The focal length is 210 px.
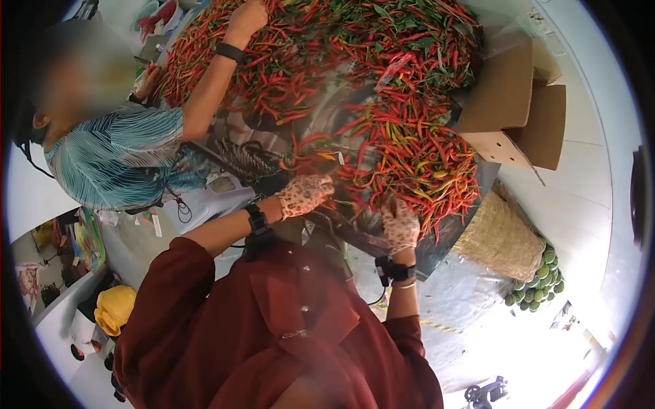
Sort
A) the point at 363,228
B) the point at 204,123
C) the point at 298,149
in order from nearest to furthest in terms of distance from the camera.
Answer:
the point at 204,123
the point at 298,149
the point at 363,228

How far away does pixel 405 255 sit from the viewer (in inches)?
16.12

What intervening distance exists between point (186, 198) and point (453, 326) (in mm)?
2439

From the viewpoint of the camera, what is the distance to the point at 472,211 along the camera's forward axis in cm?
51.2

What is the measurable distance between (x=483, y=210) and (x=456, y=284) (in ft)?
2.318

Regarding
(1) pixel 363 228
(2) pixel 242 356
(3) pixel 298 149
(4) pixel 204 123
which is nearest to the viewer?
(2) pixel 242 356

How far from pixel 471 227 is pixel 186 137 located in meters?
1.486

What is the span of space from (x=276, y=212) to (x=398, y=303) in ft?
1.068

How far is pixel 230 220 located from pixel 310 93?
340 mm

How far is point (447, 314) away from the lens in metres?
1.526

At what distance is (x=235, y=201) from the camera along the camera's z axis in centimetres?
93.5

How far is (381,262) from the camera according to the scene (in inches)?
17.51

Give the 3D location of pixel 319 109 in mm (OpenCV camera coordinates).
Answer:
(-24, -218, 474)

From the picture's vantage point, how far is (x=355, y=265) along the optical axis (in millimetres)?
1339

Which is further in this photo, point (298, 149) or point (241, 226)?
point (298, 149)

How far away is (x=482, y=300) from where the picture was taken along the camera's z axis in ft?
4.859

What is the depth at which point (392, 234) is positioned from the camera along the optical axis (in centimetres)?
42.8

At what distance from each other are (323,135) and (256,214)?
24.1cm

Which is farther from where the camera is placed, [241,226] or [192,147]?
[192,147]

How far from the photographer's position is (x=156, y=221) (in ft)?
4.166

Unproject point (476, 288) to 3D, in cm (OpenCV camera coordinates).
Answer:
(135.7, 82.5, 144.4)

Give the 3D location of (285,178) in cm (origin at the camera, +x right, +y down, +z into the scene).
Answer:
(-11.0, -5.3, 52.2)
